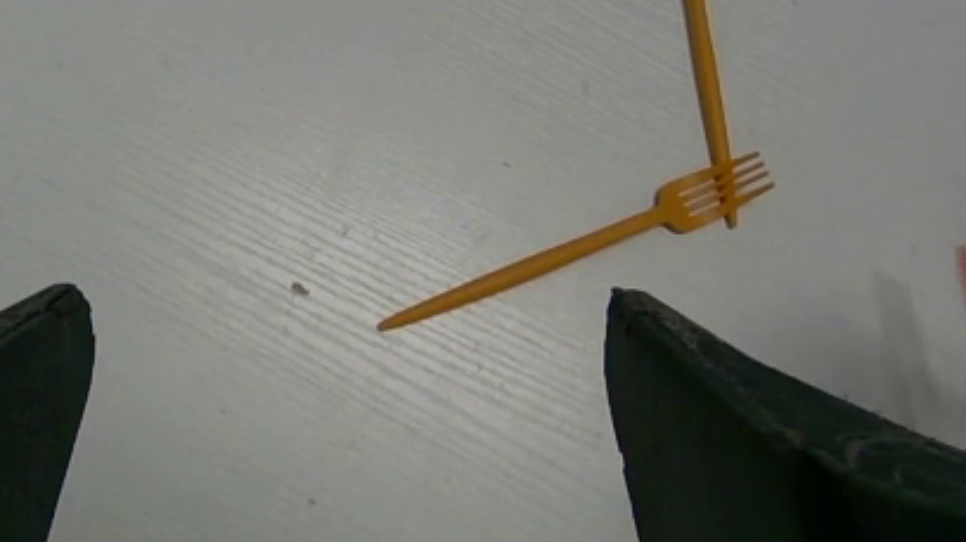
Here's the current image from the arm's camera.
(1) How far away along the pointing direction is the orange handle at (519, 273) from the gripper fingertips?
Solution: It's 136 millimetres.
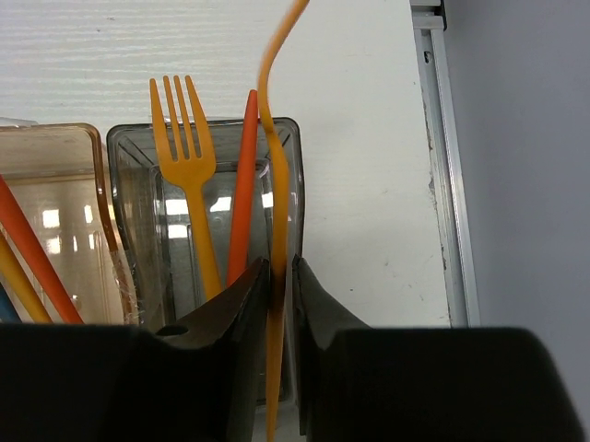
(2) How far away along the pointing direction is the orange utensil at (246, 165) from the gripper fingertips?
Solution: It's 38 millimetres.
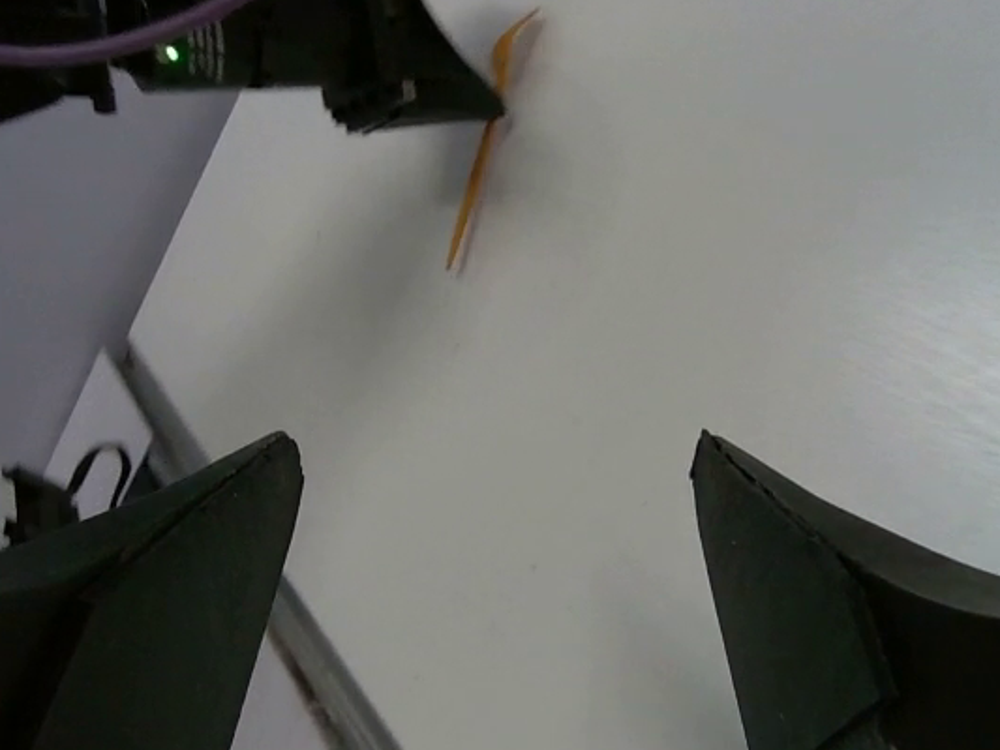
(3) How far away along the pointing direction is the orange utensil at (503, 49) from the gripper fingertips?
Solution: It's 394 millimetres.
